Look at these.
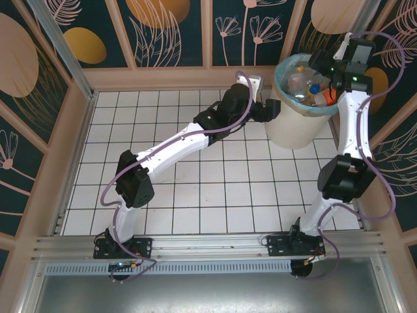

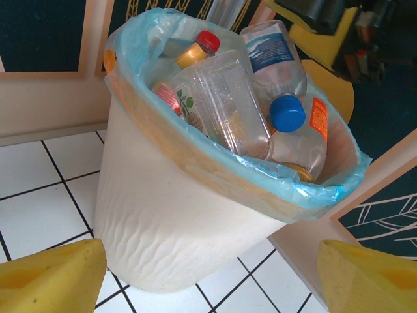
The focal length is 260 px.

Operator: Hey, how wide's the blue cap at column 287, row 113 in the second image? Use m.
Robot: 0.031
